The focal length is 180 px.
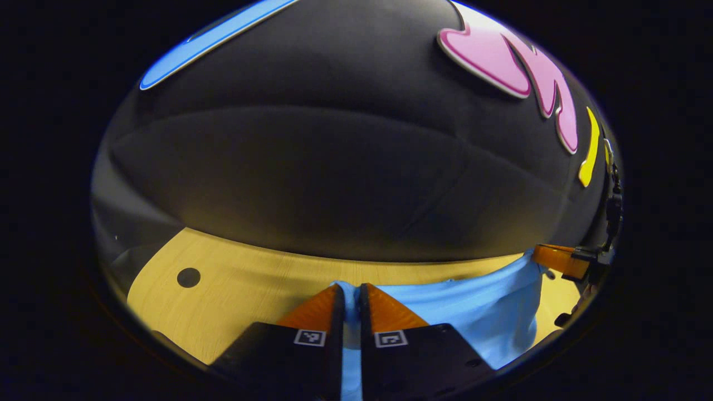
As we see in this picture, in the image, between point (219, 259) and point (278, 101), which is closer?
point (278, 101)

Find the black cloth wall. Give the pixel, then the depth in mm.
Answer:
(345, 178), 162 mm

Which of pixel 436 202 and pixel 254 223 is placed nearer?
pixel 436 202

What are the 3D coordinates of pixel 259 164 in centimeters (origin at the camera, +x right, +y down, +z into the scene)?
(-9.3, -4.2, 14.4)

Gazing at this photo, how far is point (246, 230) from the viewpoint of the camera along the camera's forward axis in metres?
0.231

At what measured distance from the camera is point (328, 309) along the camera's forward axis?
0.311 ft

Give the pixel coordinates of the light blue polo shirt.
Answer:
(468, 309)

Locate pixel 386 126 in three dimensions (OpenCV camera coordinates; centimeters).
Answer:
(1.9, -6.6, 12.2)

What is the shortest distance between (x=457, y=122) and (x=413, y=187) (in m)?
0.083

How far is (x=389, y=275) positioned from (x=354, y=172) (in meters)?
0.223

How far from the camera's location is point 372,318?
8.4 cm

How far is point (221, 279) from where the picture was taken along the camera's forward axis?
196 millimetres

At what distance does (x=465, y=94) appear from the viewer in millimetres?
98

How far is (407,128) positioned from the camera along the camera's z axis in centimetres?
12.3

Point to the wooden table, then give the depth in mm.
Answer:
[245,290], 196 mm

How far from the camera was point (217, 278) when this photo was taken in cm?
19.5

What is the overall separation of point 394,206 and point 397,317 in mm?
130

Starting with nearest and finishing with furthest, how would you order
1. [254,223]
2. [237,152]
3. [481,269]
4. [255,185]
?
[237,152]
[255,185]
[254,223]
[481,269]

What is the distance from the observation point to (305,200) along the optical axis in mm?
181

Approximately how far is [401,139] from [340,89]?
0.064 metres
